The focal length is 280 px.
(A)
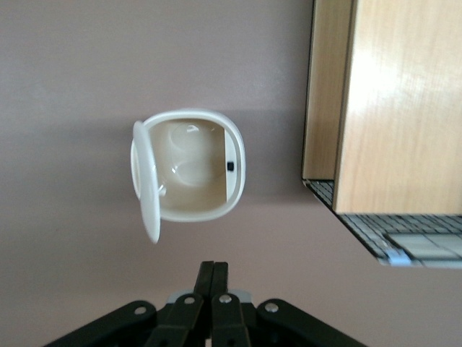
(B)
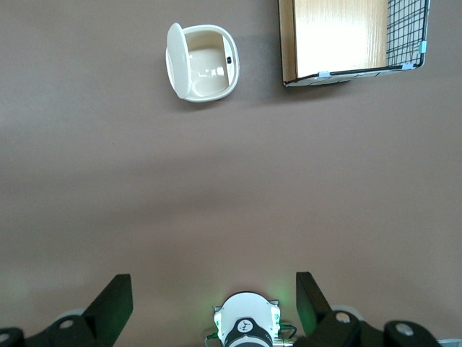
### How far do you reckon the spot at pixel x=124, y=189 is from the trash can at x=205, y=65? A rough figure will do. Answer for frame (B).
A string stretched from the spot at pixel x=124, y=189 to the trash can at x=205, y=65 would measure 37 cm.

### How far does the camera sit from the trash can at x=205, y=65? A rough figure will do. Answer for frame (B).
Relative to the camera, the trash can at x=205, y=65 sits at a depth of 63 cm.

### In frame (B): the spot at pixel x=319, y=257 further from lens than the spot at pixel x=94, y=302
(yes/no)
Yes.

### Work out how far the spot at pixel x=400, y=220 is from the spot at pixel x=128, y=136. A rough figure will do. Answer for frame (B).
The direct distance between the spot at pixel x=400, y=220 and the spot at pixel x=128, y=136 works out to 74 cm.

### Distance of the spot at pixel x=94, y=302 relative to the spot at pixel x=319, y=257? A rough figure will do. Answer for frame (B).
distance from the spot at pixel x=319, y=257 to the spot at pixel x=94, y=302 is roughly 74 cm

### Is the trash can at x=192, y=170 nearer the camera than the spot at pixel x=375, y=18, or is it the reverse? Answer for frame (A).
Of the two, the trash can at x=192, y=170 and the spot at pixel x=375, y=18, the one nearest the camera is the spot at pixel x=375, y=18.

